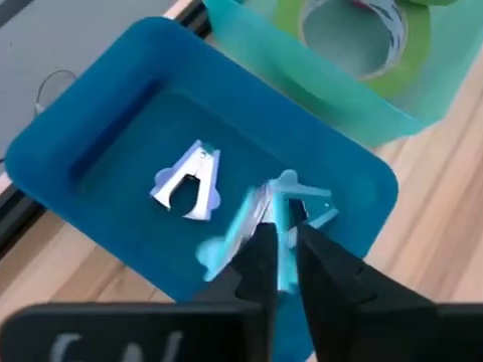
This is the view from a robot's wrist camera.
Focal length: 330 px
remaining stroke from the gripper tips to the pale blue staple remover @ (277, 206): 5 centimetres
